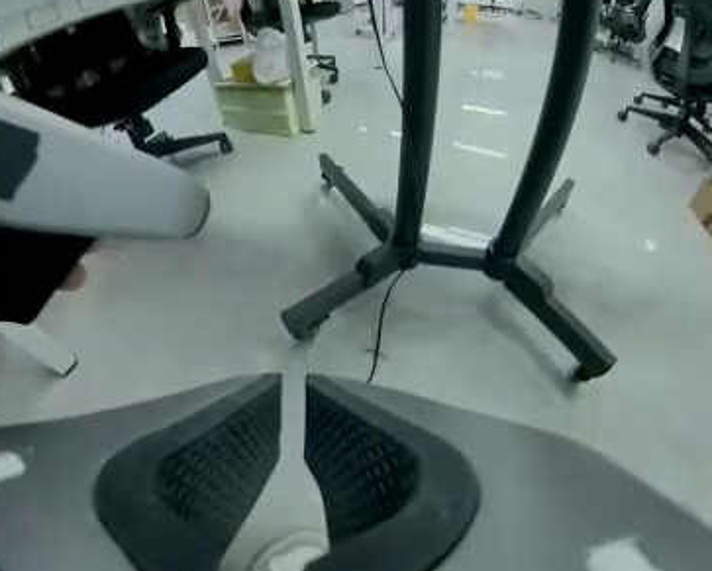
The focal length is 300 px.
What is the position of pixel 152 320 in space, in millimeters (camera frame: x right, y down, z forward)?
(-461, 97, 584)

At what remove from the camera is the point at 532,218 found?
478mm

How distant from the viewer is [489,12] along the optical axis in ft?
11.40

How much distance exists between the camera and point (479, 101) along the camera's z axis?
54.51 inches

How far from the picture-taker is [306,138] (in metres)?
1.10

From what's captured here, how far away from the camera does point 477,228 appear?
2.615 feet

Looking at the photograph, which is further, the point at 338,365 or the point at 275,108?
the point at 275,108

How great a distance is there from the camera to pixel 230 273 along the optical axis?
2.227ft

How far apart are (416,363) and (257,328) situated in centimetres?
32.2

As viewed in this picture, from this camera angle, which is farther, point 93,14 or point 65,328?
point 65,328

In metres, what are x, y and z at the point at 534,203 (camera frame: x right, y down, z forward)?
(0.296, -0.123, 0.452)

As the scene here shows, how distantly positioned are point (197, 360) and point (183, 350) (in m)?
0.04

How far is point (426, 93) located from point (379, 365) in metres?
0.46

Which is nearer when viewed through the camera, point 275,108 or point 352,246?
point 352,246

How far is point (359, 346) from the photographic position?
23.13 inches

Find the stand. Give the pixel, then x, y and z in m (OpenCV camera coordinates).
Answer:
(416, 32), at (0.089, -0.298, 0.284)

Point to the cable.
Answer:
[381, 320]

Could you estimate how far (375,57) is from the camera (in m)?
1.95

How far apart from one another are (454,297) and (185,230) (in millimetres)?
639
